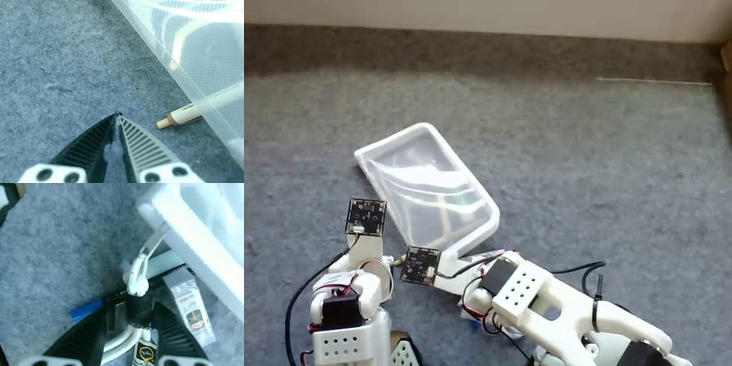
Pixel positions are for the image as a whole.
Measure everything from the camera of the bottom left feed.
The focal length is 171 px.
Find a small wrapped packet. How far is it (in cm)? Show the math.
Pixel: (189, 309)
Edges: (179, 313), (203, 302)
Apparent span = √((203 - 179)² + (313 - 302)²) = 26 px
True span ≈ 1.6 cm
Depth = focal length × true span / apparent span = 171 × 1.6 / 26 = 10.5 cm
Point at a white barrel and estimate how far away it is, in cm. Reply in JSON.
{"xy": [168, 260], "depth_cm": 11.1}
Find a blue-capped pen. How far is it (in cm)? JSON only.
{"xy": [85, 310], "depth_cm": 12.4}
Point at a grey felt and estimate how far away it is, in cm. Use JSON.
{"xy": [56, 252], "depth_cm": 11.5}
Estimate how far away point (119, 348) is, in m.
0.12
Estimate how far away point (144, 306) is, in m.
0.10
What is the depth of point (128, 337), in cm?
12.1
